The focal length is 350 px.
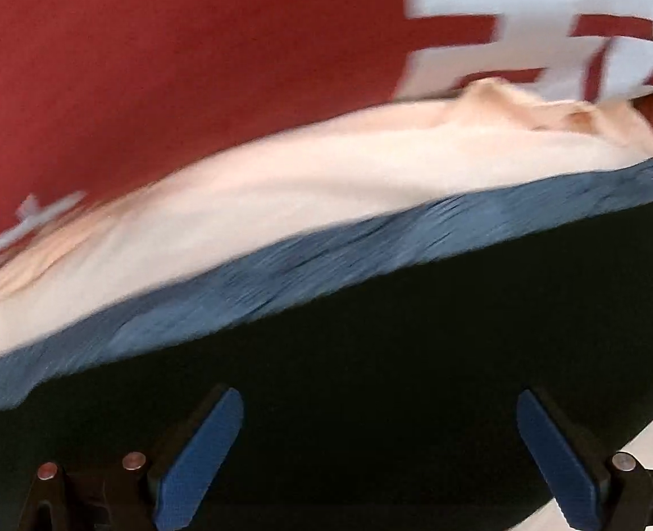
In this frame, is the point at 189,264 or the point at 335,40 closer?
the point at 335,40

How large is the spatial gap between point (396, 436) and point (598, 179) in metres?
0.21

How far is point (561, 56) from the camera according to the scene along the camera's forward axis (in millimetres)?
152

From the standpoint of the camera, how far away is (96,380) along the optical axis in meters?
0.16

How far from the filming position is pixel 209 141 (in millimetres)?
177

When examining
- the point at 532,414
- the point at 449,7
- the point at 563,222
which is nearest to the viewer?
the point at 532,414

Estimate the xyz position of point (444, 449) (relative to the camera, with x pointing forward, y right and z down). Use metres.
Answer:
(0.129, 0.049, 0.079)

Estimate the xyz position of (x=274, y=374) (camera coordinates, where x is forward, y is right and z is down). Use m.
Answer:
(0.153, -0.024, 0.049)

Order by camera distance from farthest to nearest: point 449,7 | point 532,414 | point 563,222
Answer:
1. point 563,222
2. point 449,7
3. point 532,414

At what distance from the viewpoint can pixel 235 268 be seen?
175 mm

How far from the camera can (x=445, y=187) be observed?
181mm

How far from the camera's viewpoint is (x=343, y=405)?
14.3cm

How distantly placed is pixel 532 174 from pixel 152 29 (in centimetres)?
21.6

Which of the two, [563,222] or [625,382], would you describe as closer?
[625,382]

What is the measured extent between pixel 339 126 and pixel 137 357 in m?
0.17

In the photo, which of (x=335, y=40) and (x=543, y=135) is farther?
(x=543, y=135)

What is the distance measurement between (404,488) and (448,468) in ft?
0.07

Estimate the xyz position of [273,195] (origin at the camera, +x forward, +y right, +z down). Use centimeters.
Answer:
(18.6, -2.9, -3.8)

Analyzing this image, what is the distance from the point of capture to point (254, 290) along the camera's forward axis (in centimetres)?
17.0

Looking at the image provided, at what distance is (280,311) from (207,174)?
0.09 metres

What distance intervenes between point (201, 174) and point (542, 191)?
0.20 m

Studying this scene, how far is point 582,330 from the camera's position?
143 mm

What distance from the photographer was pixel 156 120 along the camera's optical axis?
0.489 feet
